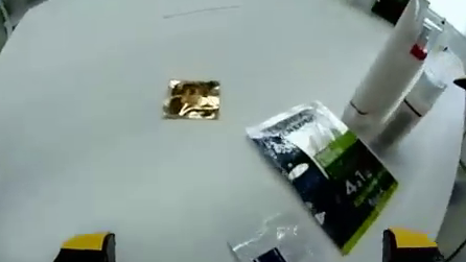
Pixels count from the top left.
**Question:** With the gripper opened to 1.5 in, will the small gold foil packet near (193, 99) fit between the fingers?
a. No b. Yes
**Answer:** a

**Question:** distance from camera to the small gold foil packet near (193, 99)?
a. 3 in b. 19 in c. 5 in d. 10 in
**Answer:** d

